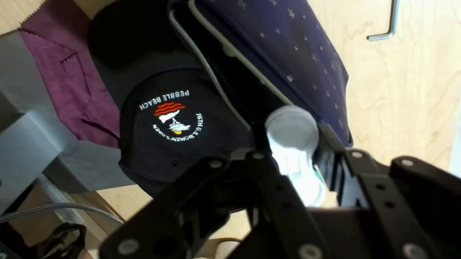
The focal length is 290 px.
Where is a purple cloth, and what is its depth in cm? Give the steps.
Location: (54, 29)
Endpoints: (44, 2), (109, 146)
Size in pixels = √((109 - 44)² + (146 - 2)²) = 158 px
Actual size ≈ 16.9 cm
Depth = focal length × actual size / size in pixels = 290 × 16.9 / 158 = 31.0 cm
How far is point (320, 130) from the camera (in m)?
0.16
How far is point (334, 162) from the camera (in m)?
0.14
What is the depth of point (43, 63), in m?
0.31
